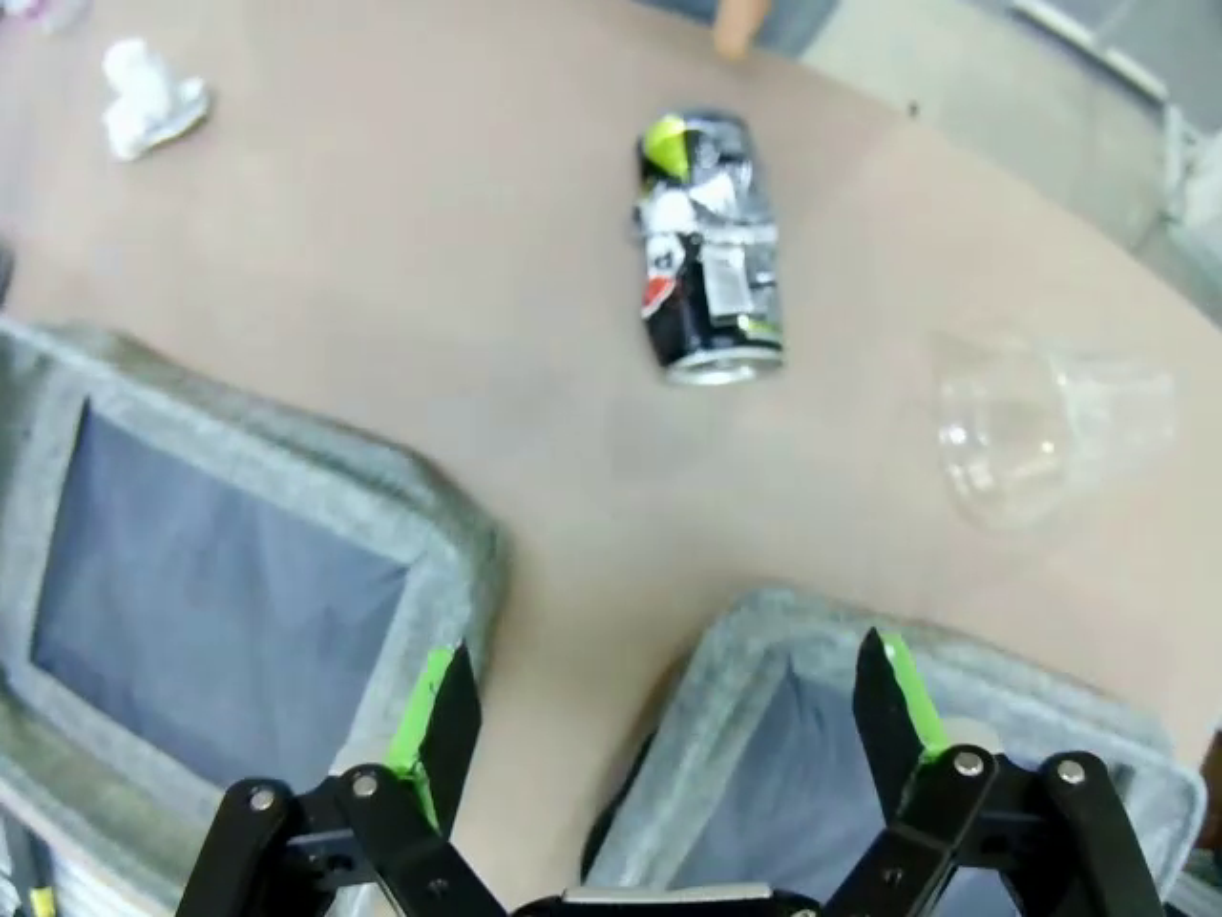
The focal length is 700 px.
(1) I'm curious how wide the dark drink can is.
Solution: 2 inches
